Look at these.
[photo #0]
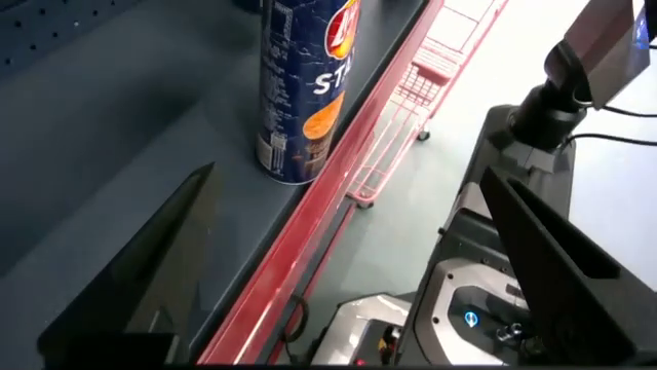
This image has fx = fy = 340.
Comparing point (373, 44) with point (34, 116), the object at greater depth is point (373, 44).
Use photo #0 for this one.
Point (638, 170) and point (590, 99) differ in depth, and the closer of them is point (590, 99).
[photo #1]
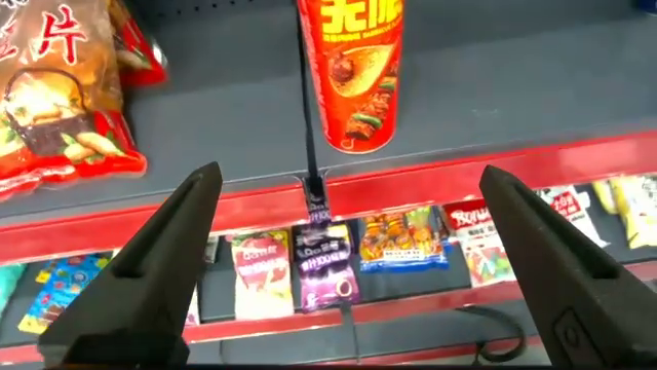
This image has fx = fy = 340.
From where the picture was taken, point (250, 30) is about 0.41 metres away.
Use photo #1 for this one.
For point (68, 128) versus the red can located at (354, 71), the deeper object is point (68, 128).
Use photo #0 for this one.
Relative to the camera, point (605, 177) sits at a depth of 1.63 metres.
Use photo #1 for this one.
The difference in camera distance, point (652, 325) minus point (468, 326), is -0.86 metres.
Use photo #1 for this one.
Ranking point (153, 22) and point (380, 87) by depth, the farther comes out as point (153, 22).
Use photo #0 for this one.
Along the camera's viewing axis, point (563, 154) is 0.52 metres out.
